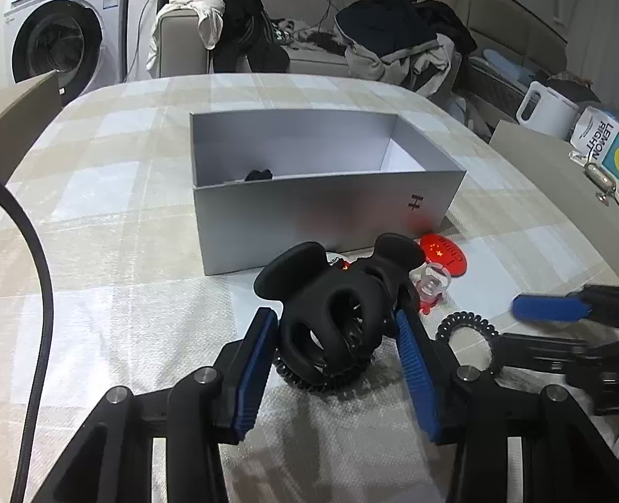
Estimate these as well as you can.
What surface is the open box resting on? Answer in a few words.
A table with a checked cloth
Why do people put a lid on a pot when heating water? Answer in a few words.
To make it boil faster
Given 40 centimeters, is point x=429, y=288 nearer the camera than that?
Yes
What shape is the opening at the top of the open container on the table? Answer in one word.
Rectangular
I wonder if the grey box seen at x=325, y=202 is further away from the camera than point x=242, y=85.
No
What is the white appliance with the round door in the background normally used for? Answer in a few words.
Washing clothes
